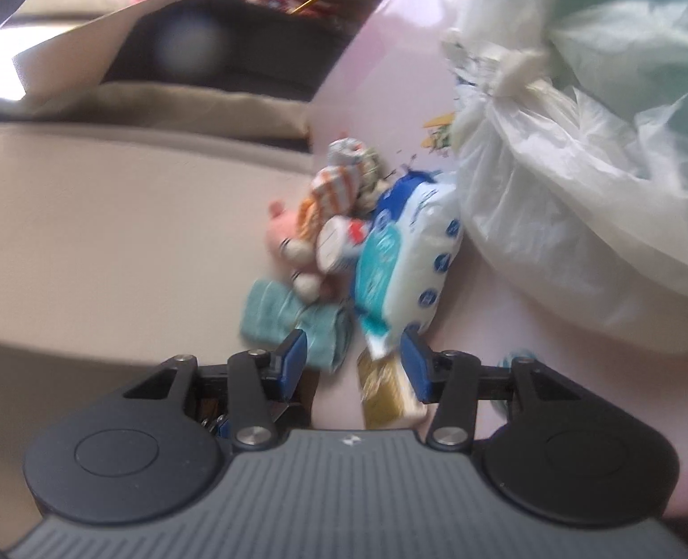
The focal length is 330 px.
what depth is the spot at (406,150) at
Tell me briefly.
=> About 302 mm.
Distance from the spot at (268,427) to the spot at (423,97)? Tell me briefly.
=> About 312 mm, straight-line.
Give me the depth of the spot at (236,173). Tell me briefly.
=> 489 mm, roughly.
